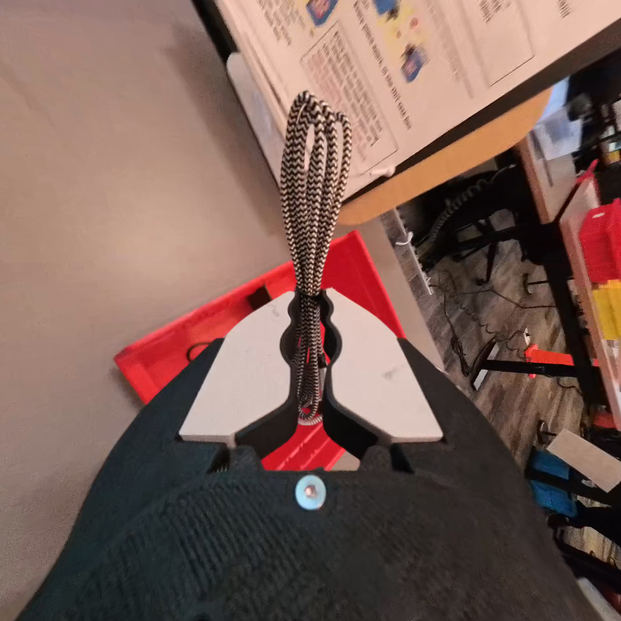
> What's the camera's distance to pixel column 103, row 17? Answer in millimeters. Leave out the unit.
289
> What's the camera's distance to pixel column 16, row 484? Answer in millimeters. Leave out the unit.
220
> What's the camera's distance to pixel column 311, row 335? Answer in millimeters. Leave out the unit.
141
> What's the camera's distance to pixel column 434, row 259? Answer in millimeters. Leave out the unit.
1793
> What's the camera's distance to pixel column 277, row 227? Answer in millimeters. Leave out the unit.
388
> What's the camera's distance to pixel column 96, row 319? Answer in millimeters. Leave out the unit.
261
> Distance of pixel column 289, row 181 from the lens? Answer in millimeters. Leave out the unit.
108
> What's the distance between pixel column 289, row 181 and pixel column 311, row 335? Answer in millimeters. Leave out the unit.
75
